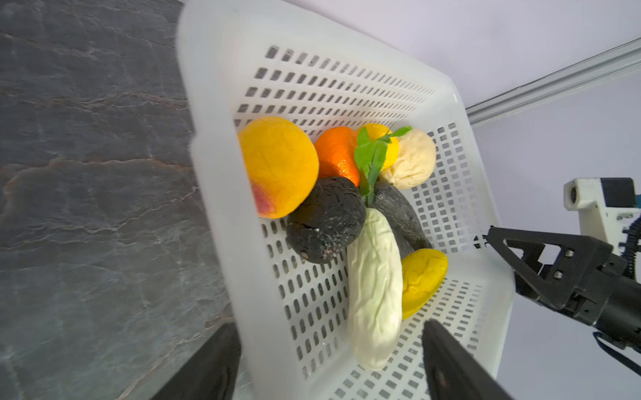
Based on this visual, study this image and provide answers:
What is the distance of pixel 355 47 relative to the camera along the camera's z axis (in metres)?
0.16

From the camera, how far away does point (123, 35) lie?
16.5 cm

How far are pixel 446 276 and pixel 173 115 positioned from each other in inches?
13.84

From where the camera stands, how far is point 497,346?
0.745ft

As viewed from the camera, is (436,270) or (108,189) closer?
(108,189)

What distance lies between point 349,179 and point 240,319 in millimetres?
164

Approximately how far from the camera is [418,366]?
21.6 centimetres

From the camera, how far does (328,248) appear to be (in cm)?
18.8

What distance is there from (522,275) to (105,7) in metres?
0.38

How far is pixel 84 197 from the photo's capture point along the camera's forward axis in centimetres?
14.0

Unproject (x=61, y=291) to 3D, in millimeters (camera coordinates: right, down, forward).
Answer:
(-130, 43, 129)

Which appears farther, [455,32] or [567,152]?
[567,152]

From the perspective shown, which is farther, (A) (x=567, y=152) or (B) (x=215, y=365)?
(A) (x=567, y=152)

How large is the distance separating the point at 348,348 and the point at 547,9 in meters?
0.45

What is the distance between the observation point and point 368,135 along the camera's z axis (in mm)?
240

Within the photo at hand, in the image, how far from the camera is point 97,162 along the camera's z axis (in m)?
0.15

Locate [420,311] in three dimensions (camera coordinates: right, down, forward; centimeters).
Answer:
(11.4, 11.8, 28.2)

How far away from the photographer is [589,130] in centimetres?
43.8

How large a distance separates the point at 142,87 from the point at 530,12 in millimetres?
434

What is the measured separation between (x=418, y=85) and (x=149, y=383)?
12.44 inches

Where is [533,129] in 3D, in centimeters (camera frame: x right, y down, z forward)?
(43.4, -13.5, 49.2)

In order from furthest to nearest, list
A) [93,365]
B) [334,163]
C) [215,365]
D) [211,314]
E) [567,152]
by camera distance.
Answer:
[567,152], [334,163], [211,314], [93,365], [215,365]

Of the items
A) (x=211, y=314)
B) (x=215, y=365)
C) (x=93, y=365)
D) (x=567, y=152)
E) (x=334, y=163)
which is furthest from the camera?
(x=567, y=152)
